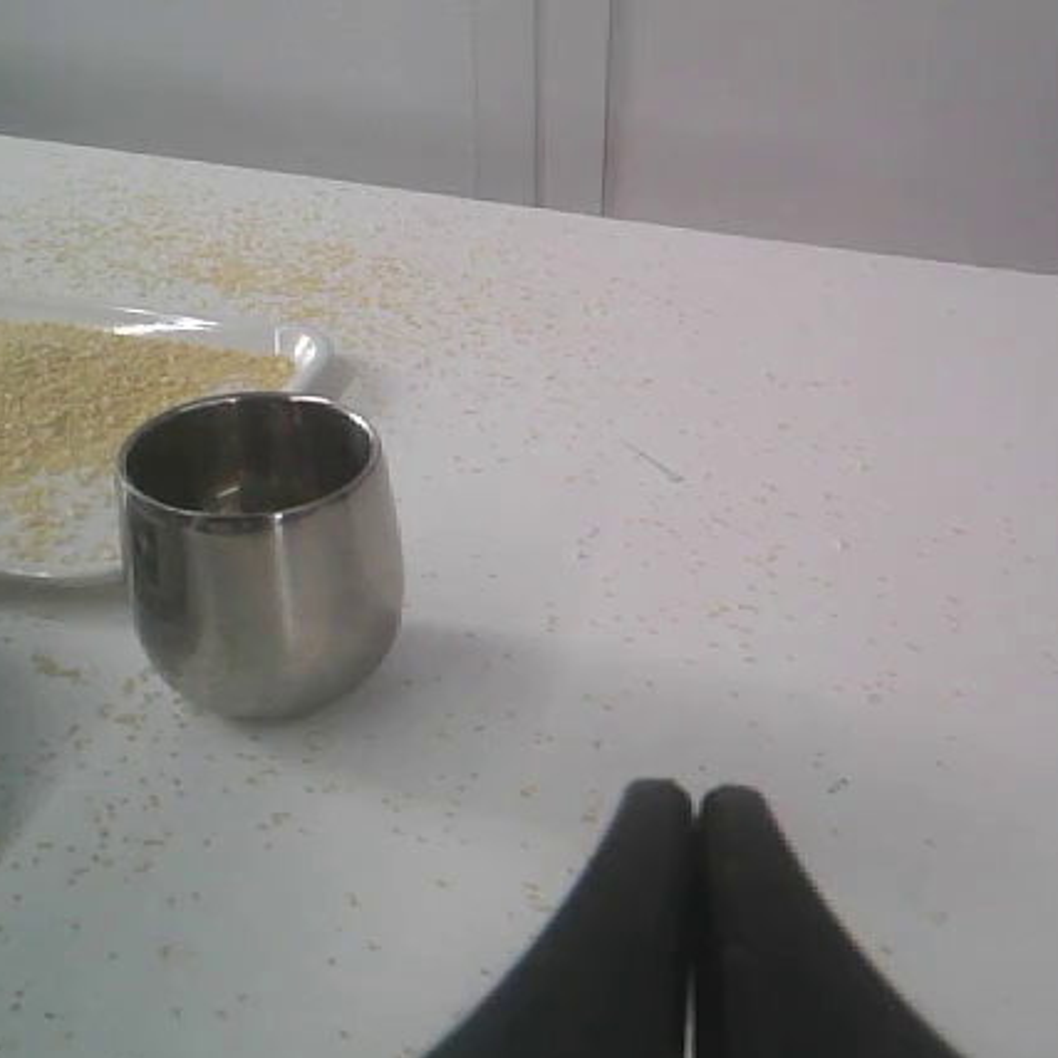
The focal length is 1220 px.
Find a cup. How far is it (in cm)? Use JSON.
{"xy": [261, 543], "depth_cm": 32.7}
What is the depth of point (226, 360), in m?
0.54
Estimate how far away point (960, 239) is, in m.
1.04
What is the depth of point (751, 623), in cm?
42.3
